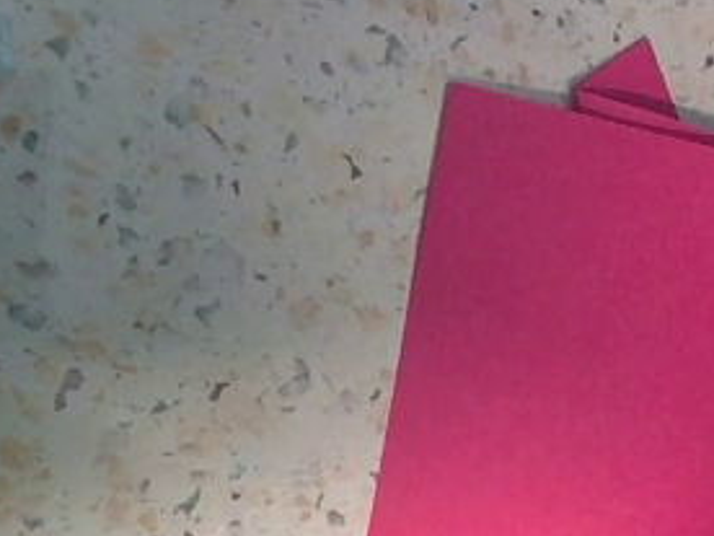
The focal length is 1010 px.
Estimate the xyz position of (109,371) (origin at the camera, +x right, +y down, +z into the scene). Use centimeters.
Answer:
(-2.8, 1.2, 12.0)

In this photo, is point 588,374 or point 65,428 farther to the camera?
point 588,374

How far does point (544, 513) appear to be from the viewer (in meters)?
0.142

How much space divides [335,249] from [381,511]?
0.118ft

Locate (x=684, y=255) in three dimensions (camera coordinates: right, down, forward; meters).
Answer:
(0.048, -0.002, 0.146)

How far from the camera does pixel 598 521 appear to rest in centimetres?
14.5

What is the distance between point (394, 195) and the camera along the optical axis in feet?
0.432

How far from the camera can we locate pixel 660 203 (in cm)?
14.3

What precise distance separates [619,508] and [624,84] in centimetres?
6.2

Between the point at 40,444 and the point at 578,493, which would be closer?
the point at 40,444

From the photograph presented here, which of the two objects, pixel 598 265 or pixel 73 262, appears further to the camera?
pixel 598 265

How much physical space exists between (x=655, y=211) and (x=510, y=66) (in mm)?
30

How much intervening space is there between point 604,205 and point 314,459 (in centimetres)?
5.3

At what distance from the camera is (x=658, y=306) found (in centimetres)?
14.5

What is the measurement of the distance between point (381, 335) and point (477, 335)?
14mm

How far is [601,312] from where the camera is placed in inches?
5.60

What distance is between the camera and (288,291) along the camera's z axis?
0.418 ft

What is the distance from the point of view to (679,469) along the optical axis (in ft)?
0.491

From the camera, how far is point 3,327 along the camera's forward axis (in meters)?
0.116

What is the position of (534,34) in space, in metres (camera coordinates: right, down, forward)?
(0.024, -0.031, 0.137)

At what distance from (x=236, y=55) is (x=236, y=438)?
4.6 cm
